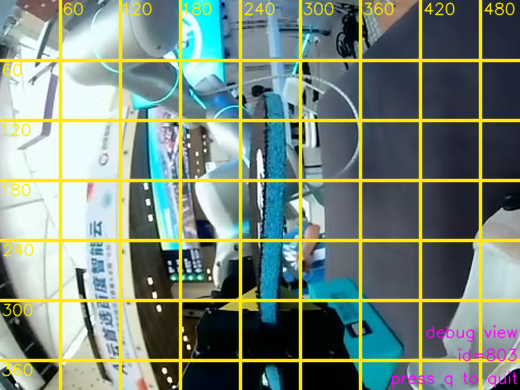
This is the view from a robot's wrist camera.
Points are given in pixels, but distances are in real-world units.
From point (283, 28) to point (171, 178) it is six hundred eighteen centimetres.
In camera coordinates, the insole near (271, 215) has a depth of seven centimetres.
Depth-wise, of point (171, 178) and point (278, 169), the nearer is point (278, 169).
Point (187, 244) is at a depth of seven hundred seventy-four centimetres.
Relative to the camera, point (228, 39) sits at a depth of three hundred eight centimetres.
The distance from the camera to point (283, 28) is two hundred thirty-seven centimetres.
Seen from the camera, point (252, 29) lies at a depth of two hundred eighty-six centimetres.
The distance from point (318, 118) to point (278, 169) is ninety-two centimetres.
